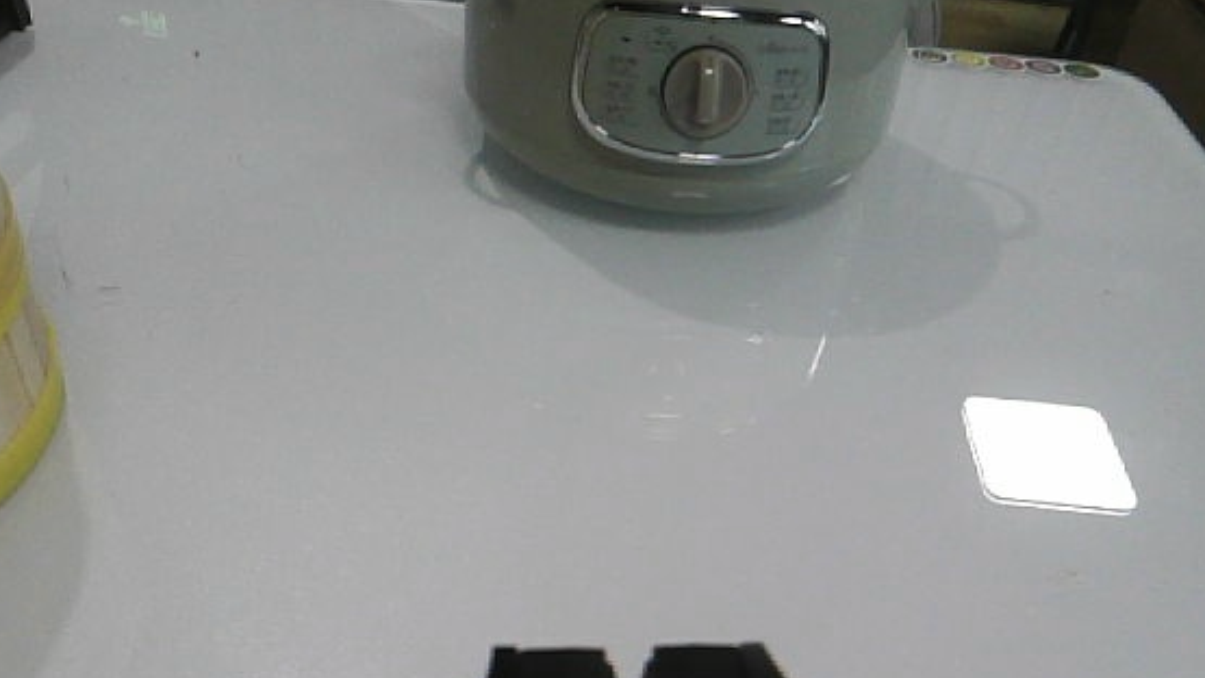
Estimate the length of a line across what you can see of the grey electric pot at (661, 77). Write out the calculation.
Actual size ≈ 22.7 cm
Edges: (467, 77), (897, 77)
Size in pixels = 897 − 467 = 430 px
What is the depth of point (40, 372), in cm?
41.2
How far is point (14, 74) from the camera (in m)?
0.645
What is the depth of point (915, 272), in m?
0.566
